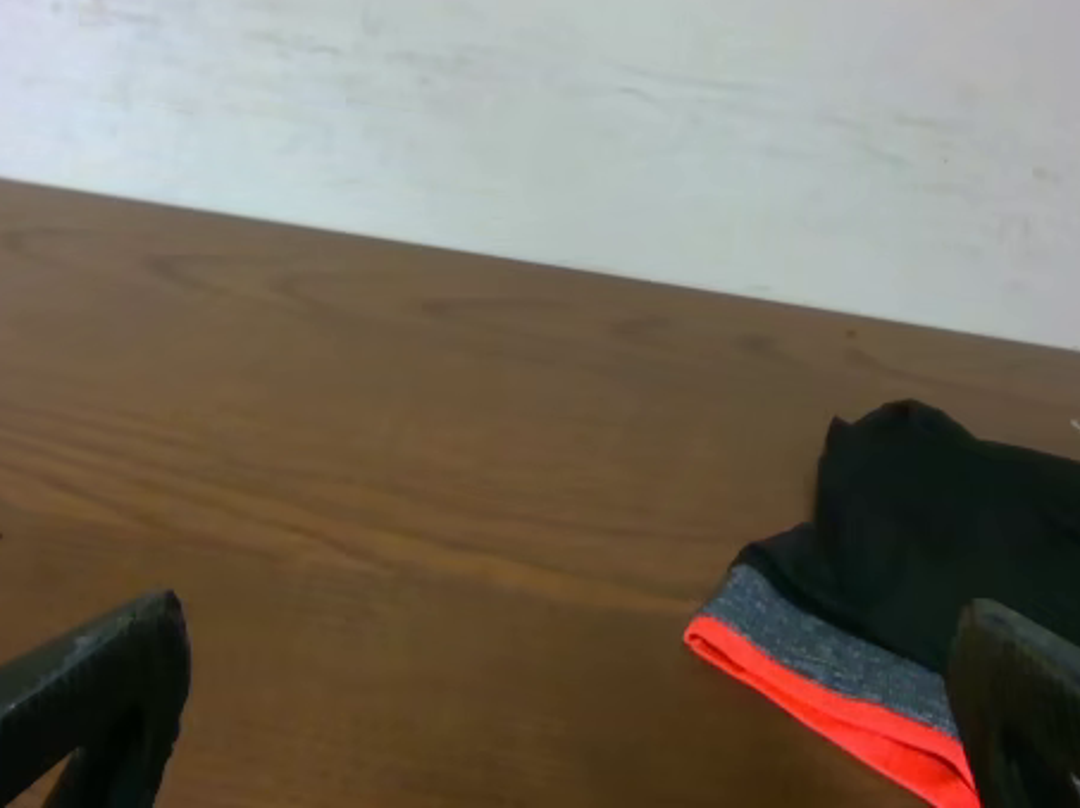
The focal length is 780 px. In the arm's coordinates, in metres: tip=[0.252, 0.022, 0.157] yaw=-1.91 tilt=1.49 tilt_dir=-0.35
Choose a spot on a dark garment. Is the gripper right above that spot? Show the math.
Dark garment: pixel (959, 518)
Going straight down, the gripper lands: below the image
Offset right in the image ~ 0.181 m
Offset up in the image ~ 0.197 m
Image right, in the arm's axes = (cos(yaw), sin(yaw)) = (cos(-1.91), sin(-1.91)) = (-0.333, -0.943)
Image up, in the arm's axes = (-sin(yaw), cos(yaw)) = (0.943, -0.333)
Move = offset right * image right + offset up * image up = 0.181 * (-0.333, -0.943) + 0.197 * (0.943, -0.333) = (0.125, -0.236) m
Target = tip + move = (0.252, 0.022) + (0.125, -0.236) = (0.377, -0.214) m
Distance to move = sqrt(0.125**2 + (-0.236)**2) = 0.267 m
Lined up (within 0.02 m)? 0.267 >= 0.02, so no
